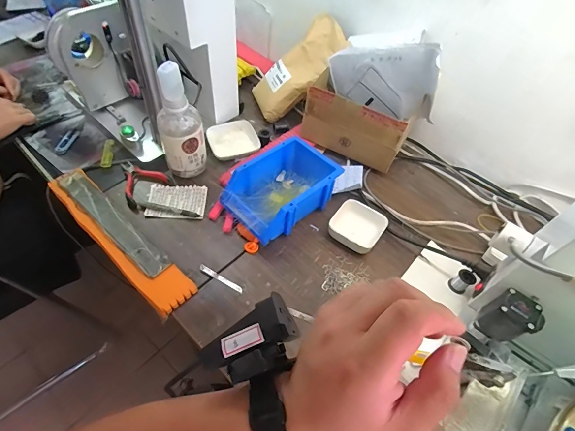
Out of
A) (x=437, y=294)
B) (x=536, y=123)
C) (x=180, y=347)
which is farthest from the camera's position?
(x=180, y=347)

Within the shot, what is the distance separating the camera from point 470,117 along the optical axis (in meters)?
0.681

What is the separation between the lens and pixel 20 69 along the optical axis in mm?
874

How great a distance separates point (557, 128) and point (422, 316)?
1.886ft

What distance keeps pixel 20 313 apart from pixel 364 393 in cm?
119.3

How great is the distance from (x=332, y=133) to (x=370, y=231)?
8.75 inches

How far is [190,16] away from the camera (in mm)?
545

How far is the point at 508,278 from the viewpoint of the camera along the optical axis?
45.7cm

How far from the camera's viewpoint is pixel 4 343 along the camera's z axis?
988 mm

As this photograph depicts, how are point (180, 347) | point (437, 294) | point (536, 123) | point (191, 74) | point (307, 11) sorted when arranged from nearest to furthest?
point (437, 294), point (536, 123), point (191, 74), point (307, 11), point (180, 347)

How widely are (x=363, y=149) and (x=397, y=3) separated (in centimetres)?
26.2

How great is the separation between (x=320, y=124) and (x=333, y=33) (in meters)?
0.200

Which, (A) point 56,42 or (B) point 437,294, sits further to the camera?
(A) point 56,42

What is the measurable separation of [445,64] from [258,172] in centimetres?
40.0

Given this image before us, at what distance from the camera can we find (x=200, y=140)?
2.026ft

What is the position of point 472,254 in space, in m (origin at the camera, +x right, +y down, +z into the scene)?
(0.316, 0.068, 0.609)

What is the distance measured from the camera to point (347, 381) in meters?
0.189

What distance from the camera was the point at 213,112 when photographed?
2.352ft

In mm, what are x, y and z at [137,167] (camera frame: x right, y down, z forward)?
(-296, -93, 655)

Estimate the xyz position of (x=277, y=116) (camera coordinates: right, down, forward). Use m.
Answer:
(-0.025, -0.221, 0.773)

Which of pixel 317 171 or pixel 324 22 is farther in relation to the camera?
pixel 324 22

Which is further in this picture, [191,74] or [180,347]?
[180,347]

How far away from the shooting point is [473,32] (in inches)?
23.67
